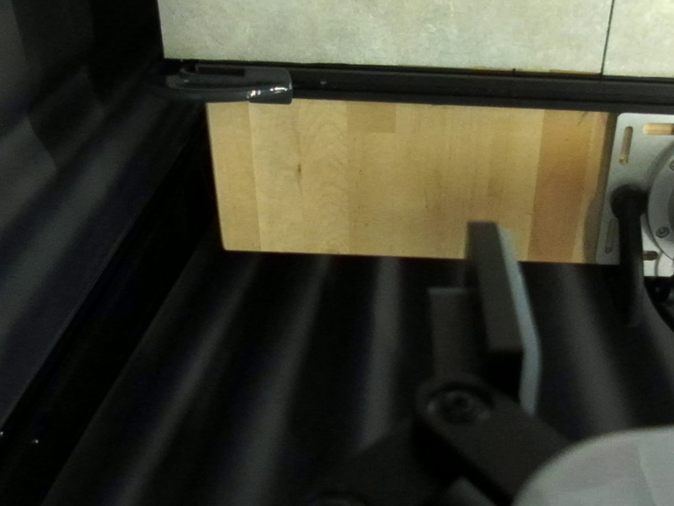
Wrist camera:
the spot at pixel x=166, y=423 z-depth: 81 cm
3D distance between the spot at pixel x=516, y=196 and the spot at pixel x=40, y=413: 53 cm
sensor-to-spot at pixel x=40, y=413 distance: 84 cm
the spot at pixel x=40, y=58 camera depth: 74 cm
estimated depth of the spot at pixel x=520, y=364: 11 cm
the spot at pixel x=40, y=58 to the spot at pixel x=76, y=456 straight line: 37 cm
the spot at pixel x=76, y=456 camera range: 79 cm
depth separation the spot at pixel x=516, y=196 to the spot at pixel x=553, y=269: 35 cm
